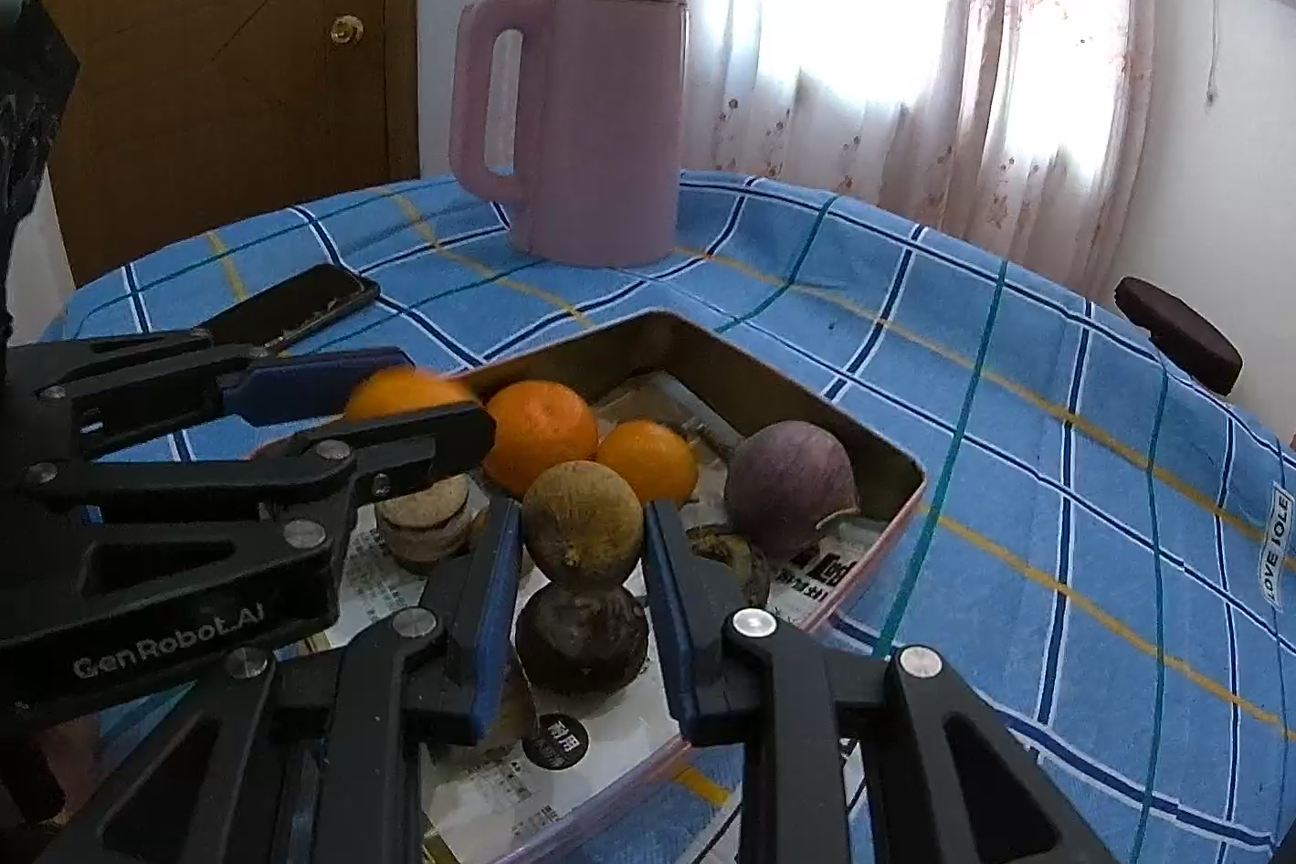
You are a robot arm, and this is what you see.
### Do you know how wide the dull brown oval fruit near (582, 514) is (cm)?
2.5 centimeters.

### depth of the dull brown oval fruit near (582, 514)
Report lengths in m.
0.109 meters.

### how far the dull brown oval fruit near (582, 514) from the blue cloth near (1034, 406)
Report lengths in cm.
33.7 centimeters.

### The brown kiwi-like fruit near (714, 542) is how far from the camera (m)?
0.172 meters.

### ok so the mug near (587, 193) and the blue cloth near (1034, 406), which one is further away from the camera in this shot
The mug.

